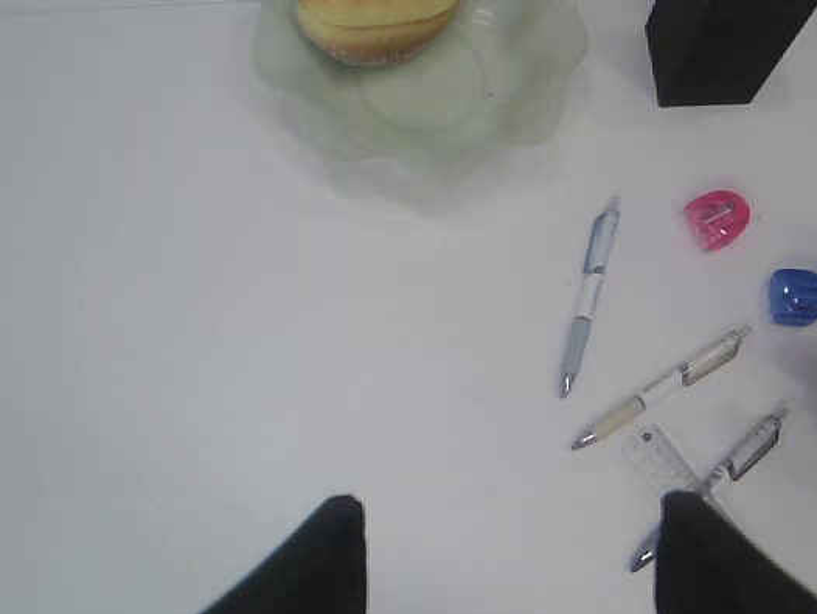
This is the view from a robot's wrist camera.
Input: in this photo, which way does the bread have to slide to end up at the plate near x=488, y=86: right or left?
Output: right
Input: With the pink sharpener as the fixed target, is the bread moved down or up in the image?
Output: down
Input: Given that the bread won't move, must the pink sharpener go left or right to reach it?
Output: left
